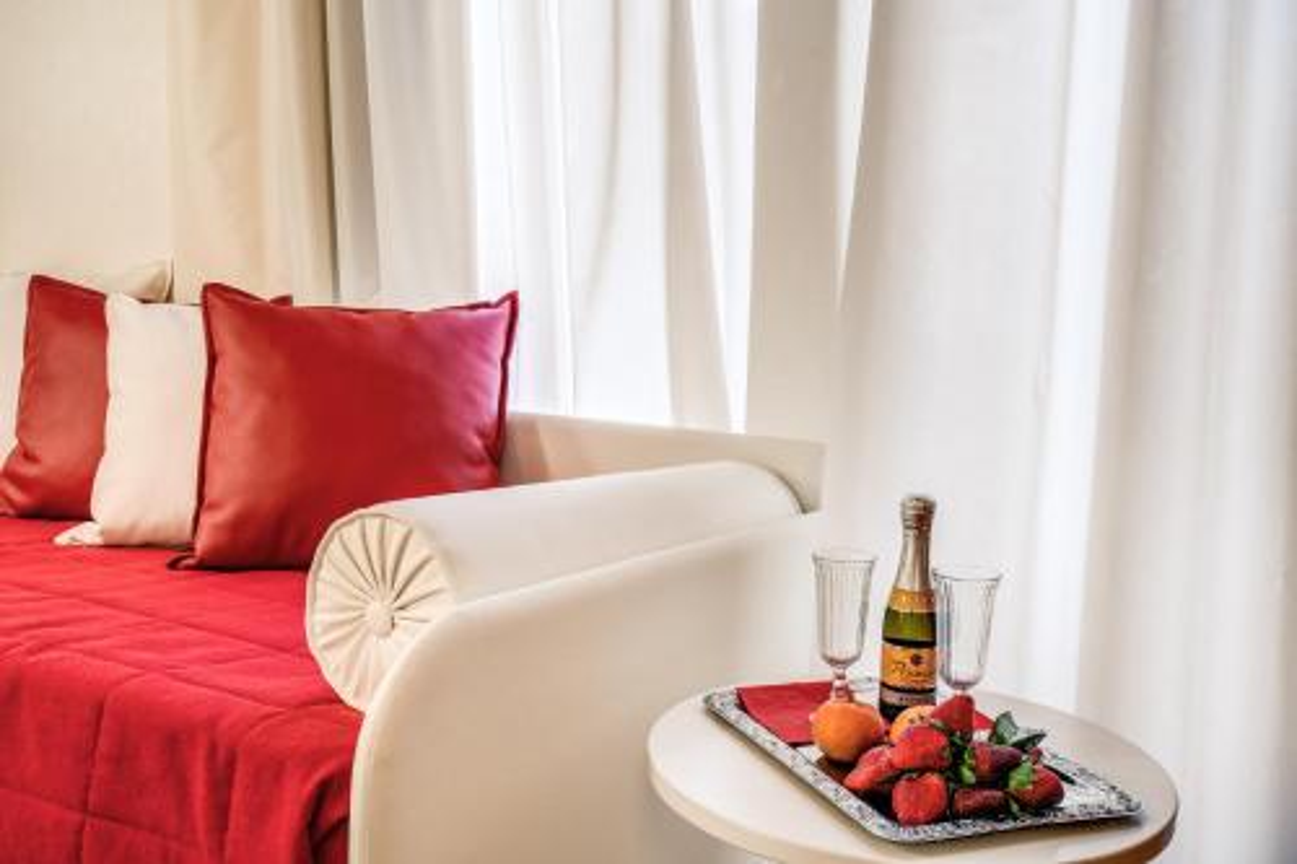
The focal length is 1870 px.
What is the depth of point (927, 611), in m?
1.912
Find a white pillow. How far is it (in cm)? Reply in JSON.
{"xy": [151, 426], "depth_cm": 268.2}
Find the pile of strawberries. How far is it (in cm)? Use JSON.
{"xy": [958, 769], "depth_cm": 172.4}
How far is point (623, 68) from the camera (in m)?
2.674
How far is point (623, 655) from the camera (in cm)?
199.2
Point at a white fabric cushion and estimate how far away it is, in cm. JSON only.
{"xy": [504, 551], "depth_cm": 192.1}
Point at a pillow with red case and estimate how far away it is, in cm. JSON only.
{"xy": [341, 419], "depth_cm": 247.6}
